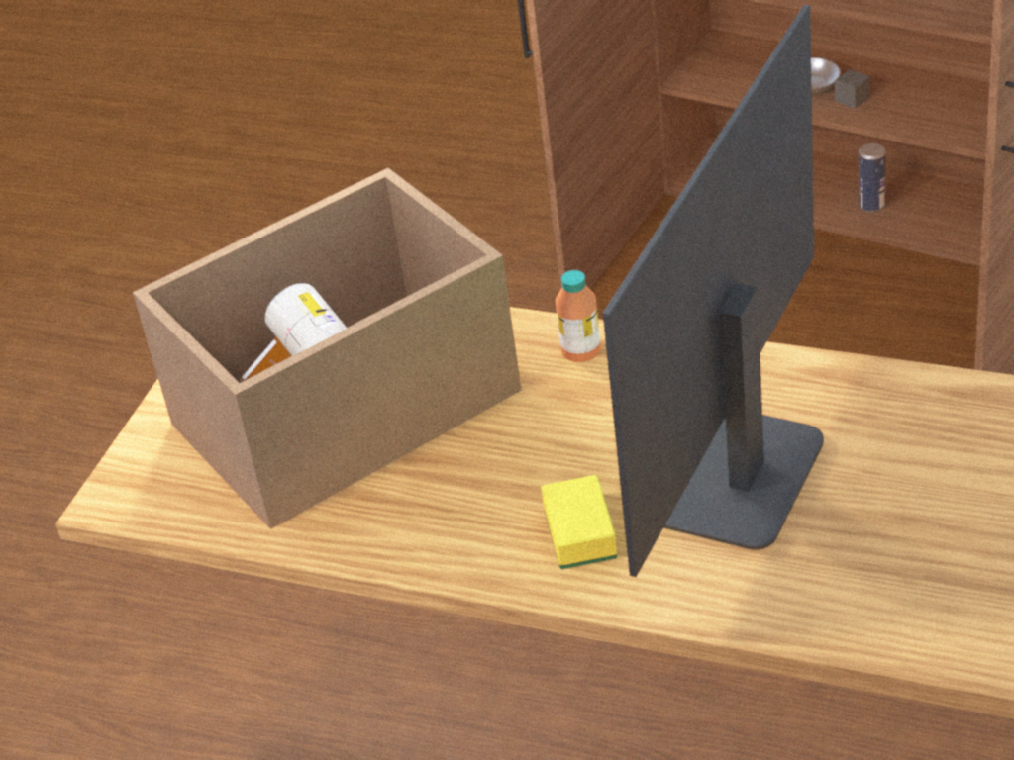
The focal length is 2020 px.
Operator: How much is the width of the sponge seen at (578, 522) in metres?
Robot: ~0.07 metres.
Operator: Range to the sponge seen at (578, 522) in metres?
Robot: ~2.35 metres.
Operator: Find the distance between the bottle and the camera. Measure in metres.
Robot: ~2.59 metres.
Operator: Please report the distance between the lens and the monitor. Measure in metres.
Robot: ~2.25 metres.
